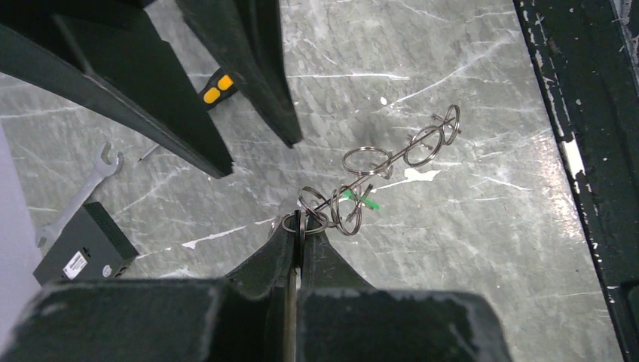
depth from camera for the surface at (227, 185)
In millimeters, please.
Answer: 396 mm
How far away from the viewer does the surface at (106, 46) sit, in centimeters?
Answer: 10.3 cm
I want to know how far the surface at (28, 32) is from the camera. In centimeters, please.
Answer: 8.3 cm
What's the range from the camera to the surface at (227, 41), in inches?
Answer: 3.8 in
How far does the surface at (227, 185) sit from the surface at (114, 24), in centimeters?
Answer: 29.4 cm
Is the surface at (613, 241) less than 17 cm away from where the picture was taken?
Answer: Nope
